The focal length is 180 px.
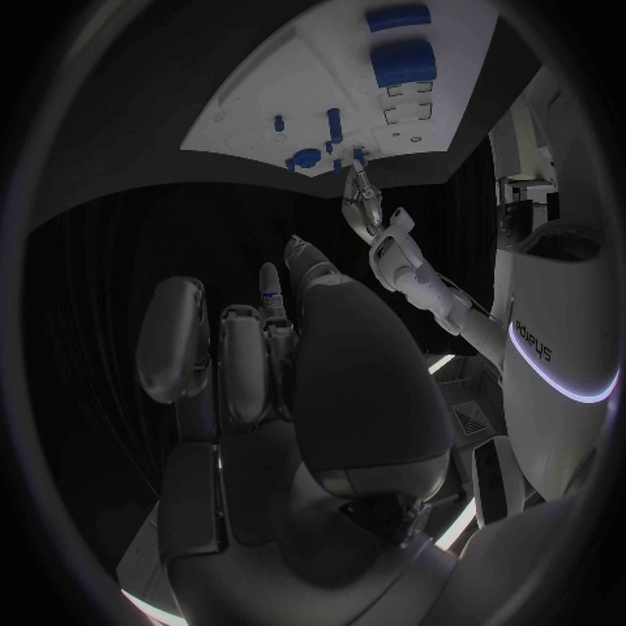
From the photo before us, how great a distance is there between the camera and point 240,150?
0.247 m

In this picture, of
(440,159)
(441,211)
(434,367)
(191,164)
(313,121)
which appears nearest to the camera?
(313,121)

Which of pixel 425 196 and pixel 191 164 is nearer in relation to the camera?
pixel 191 164

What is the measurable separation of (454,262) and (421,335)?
0.526m

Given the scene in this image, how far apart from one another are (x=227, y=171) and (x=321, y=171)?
0.256 meters

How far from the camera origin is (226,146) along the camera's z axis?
22.2 cm

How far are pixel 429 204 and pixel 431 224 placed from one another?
124 mm

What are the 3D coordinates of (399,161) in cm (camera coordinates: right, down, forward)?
(24.4, -32.3, 36.6)

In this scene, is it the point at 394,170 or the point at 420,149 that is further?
the point at 394,170

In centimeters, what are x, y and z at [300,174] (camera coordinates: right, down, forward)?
(-2.2, -32.0, 45.0)

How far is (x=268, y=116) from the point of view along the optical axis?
0.536ft

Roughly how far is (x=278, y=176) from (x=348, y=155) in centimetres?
20.6

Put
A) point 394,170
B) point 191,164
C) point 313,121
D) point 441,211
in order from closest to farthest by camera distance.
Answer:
1. point 313,121
2. point 191,164
3. point 394,170
4. point 441,211

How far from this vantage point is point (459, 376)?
2307 mm

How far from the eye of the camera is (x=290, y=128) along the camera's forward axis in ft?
0.671

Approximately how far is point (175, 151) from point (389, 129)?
0.352m

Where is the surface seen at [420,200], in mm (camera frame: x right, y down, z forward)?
(801, -638, 1006)

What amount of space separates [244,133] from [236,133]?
0.040 ft

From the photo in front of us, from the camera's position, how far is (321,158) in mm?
349

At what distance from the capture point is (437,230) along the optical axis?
40.30 inches

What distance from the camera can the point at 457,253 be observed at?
100.4 centimetres

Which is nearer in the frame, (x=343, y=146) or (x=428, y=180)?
(x=343, y=146)

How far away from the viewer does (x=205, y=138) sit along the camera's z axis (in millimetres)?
181
